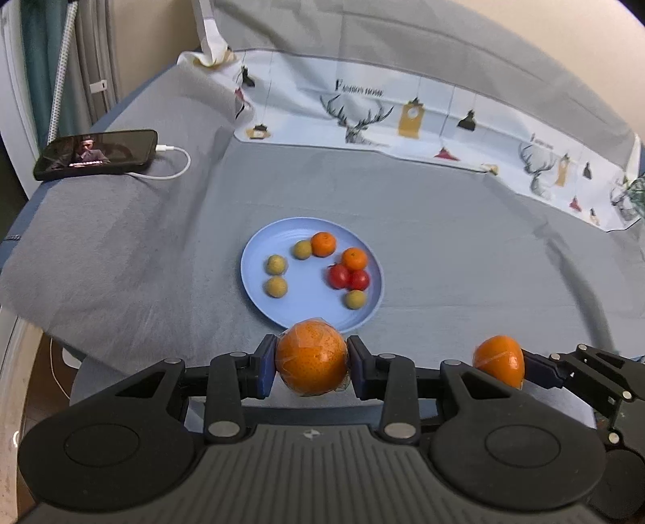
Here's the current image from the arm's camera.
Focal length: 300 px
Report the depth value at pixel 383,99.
About 25.7 in.
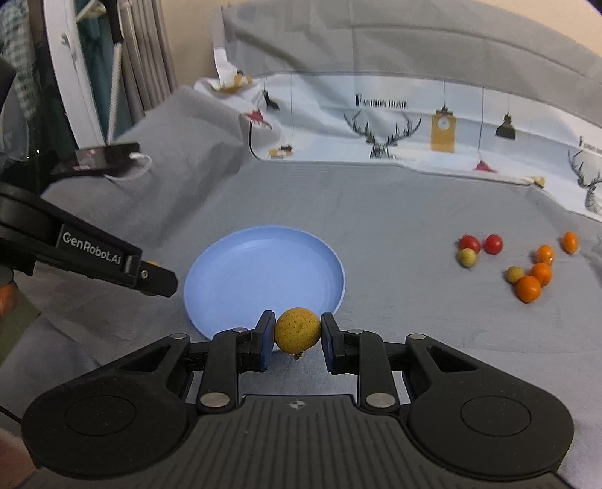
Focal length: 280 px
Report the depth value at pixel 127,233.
About 13.1 in.
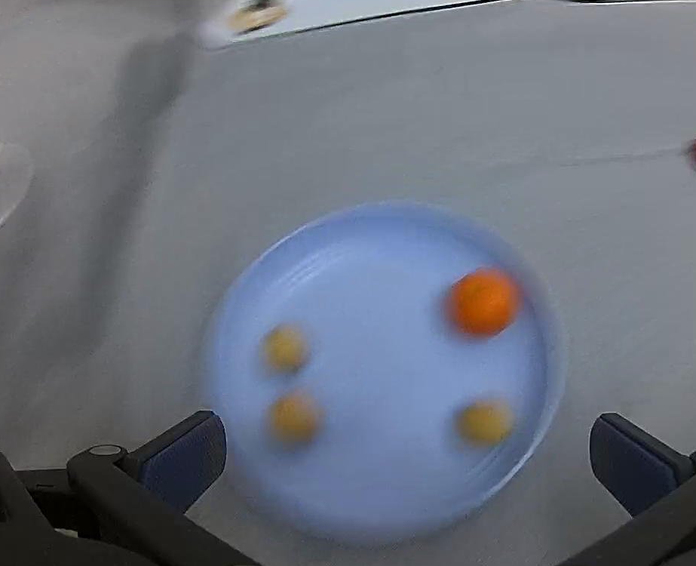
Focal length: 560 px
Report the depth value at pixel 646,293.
About 12.5 in.
